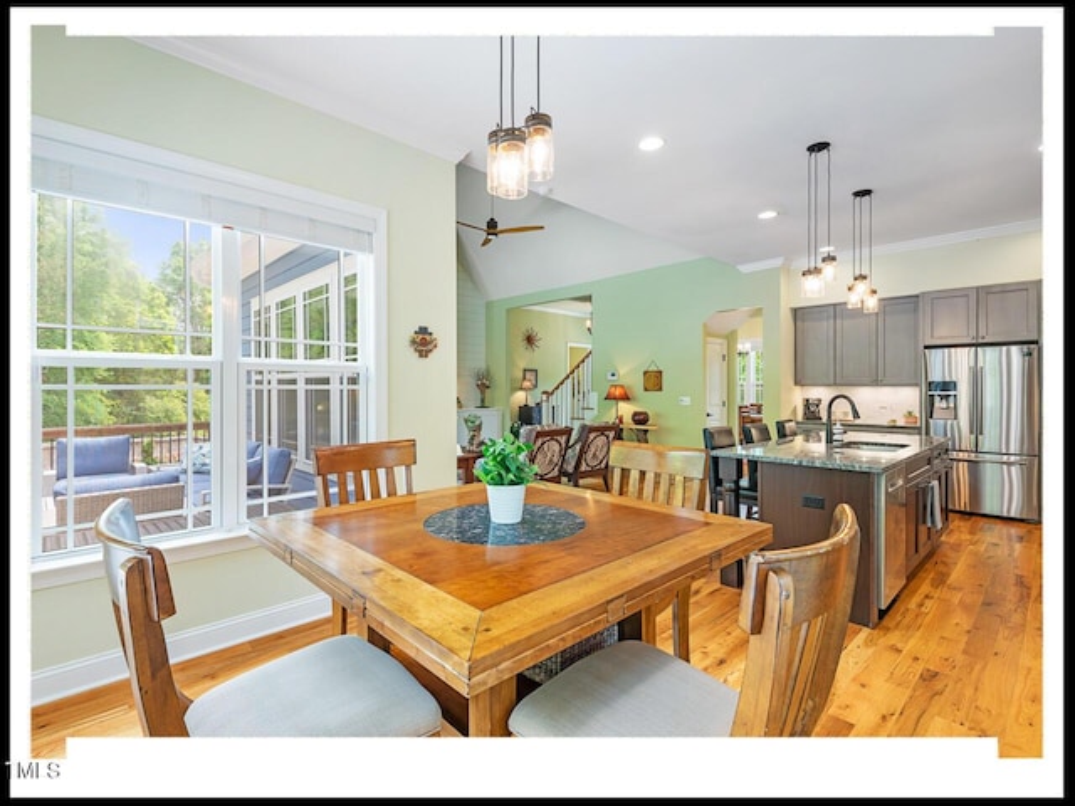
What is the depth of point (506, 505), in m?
1.568
